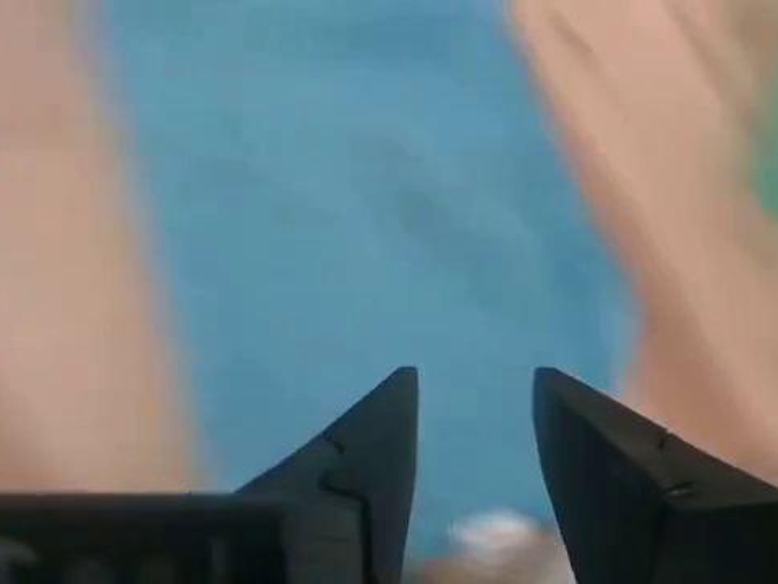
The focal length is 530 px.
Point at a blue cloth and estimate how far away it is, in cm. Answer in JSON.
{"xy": [376, 240], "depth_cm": 18.4}
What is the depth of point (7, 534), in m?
0.035
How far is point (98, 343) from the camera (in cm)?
16.1
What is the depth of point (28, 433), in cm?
15.3
